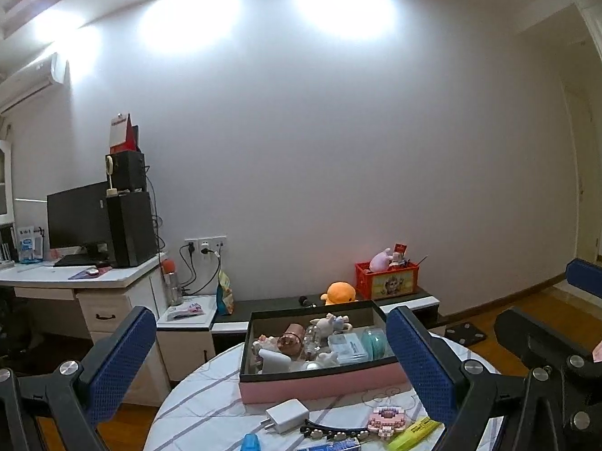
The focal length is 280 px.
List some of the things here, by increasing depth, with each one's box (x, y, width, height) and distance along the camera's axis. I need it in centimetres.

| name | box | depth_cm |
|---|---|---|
| pink toy | [367, 407, 41, 33] | 26.4 |
| black beaded hair band | [300, 420, 70, 21] | 29.2 |
| white power adapter | [261, 399, 49, 34] | 31.0 |
| pink black storage box | [239, 301, 169, 103] | 36.2 |
| black computer tower | [106, 191, 52, 77] | 124.7 |
| orange plush toy | [321, 282, 35, 23] | 128.8 |
| red plastic basket | [355, 262, 64, 38] | 135.3 |
| black computer monitor | [47, 181, 63, 83] | 137.4 |
| pink toy | [369, 248, 25, 24] | 138.9 |

